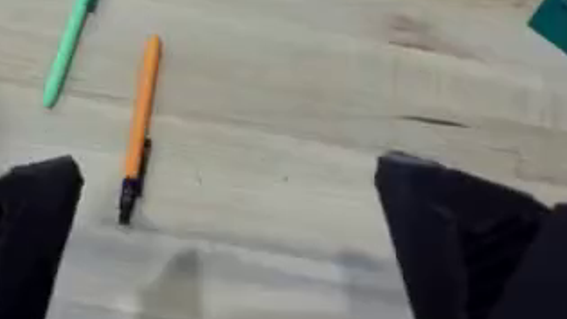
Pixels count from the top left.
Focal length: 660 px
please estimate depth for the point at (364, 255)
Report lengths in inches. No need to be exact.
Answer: 19 inches
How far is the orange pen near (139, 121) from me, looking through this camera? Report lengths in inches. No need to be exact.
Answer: 19 inches
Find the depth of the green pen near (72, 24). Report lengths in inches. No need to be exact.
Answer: 19 inches
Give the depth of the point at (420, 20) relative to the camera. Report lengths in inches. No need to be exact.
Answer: 21 inches
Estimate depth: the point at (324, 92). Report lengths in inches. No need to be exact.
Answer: 20 inches
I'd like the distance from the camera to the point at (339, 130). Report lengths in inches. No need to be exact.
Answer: 20 inches
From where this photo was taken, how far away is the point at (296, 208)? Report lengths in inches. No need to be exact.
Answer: 19 inches
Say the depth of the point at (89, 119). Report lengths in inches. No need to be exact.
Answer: 19 inches
